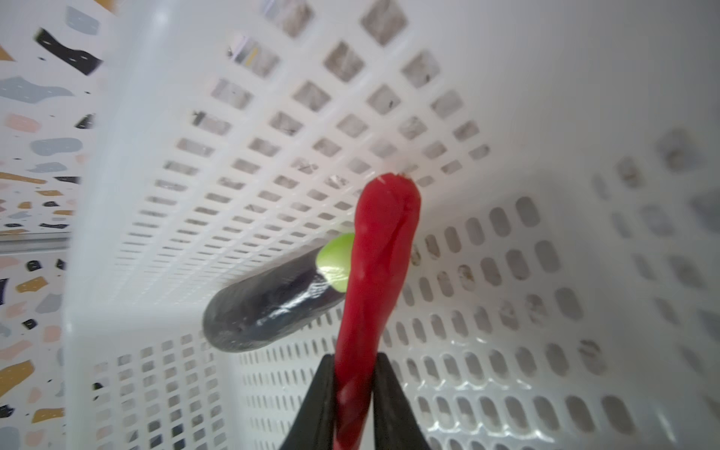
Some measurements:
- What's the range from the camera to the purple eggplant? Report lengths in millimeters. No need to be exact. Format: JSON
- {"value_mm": 138}
